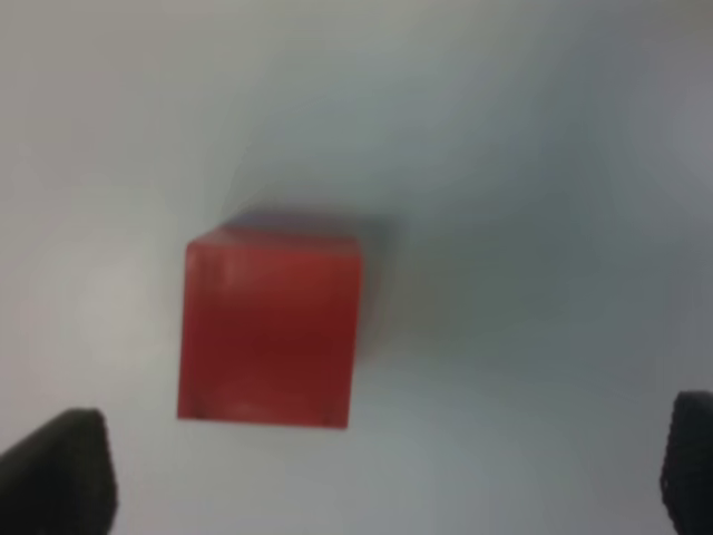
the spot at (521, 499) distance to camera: 218 mm
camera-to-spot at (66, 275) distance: 202 mm
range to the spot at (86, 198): 201 mm
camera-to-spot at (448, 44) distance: 203 mm
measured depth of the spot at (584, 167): 209 mm
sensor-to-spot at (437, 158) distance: 206 mm
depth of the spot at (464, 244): 209 mm
